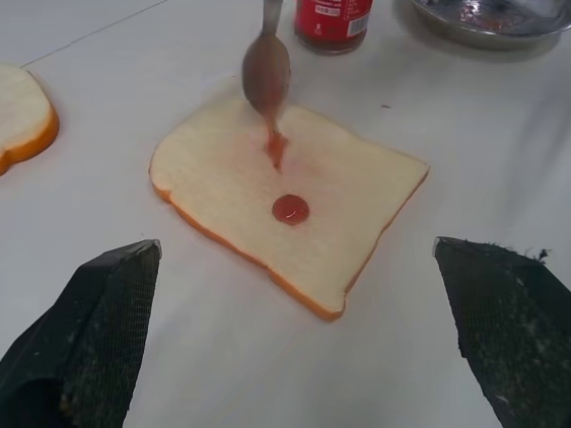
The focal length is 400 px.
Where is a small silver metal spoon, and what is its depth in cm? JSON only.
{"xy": [267, 67], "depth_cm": 20.9}
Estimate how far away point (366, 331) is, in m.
0.179
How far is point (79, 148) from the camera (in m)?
0.245
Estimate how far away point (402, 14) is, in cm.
34.7
